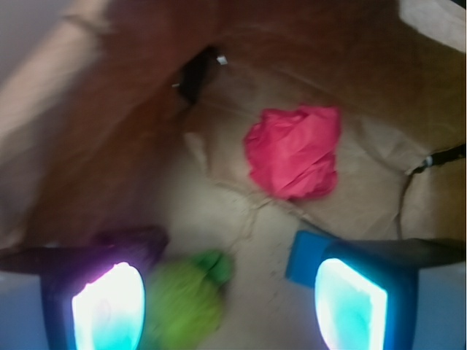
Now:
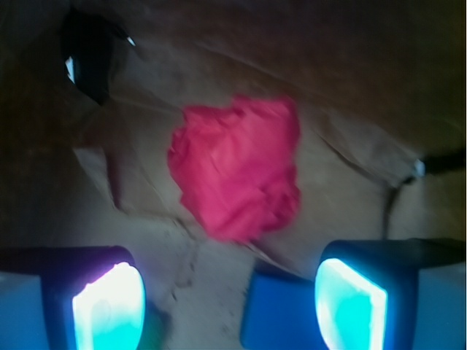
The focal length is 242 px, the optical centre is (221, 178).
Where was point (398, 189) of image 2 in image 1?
[410, 176]
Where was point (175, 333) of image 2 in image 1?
[238, 272]
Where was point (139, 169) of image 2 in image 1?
[218, 152]
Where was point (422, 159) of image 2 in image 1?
[430, 154]
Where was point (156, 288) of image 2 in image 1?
[226, 238]
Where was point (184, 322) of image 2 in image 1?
[245, 264]
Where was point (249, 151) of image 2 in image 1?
[308, 139]
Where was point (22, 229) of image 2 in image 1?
[132, 189]
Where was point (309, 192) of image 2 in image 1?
[343, 177]
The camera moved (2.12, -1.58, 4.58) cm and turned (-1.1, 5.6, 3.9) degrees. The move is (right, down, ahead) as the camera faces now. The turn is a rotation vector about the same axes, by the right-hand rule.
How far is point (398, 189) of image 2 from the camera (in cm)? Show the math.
In image 1: (410, 176)
Lens distortion: too large to triangulate
Depth by eye ≈ 10.8 cm
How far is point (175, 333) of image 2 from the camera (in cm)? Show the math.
In image 1: (238, 272)
Lens distortion: too large to triangulate
Depth by eye ≈ 10.9 cm
